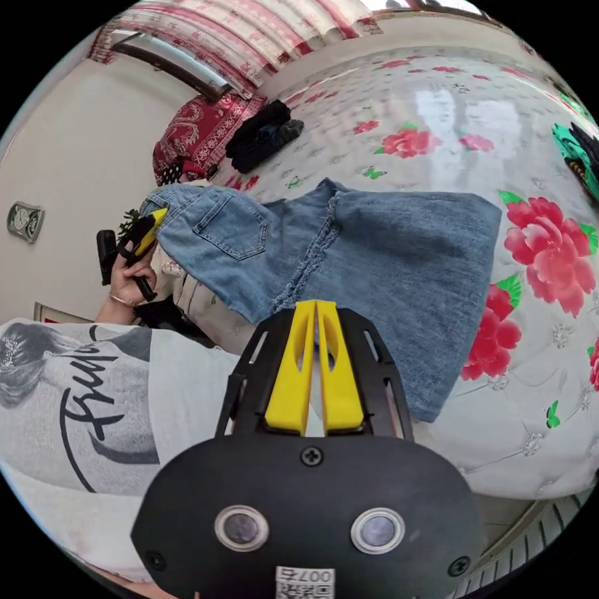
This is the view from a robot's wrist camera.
I'm trying to figure out if point (329, 153) or point (282, 297) is closer to the camera. Which?
Options: point (282, 297) | point (329, 153)
Answer: point (282, 297)
I'm trying to figure out if point (192, 156) or point (378, 179) is closer to the camera. Which?
Options: point (192, 156) | point (378, 179)
Answer: point (378, 179)
I'm trying to figure out if point (316, 295) or point (322, 193) is closer to the camera. Which?
Options: point (322, 193) | point (316, 295)
Answer: point (316, 295)
Kindly provide the distance between point (378, 179) and point (282, 297).
Options: 69.8 cm | 266.0 cm | 35.8 cm | 136.3 cm
Answer: 35.8 cm
How far into the scene is point (282, 449), counting from the camera?
Options: 1.7 cm | 2.8 cm | 4.4 cm
Answer: 4.4 cm
If you measured straight from point (316, 295) to point (192, 156) with a ruler, what would you get?
Options: 47.5 cm | 74.9 cm | 118.2 cm | 186.4 cm
Answer: 186.4 cm
Tell me the distance between point (282, 449) and point (329, 153).
Options: 22.4 cm | 71.1 cm | 126.7 cm | 39.9 cm
Answer: 71.1 cm
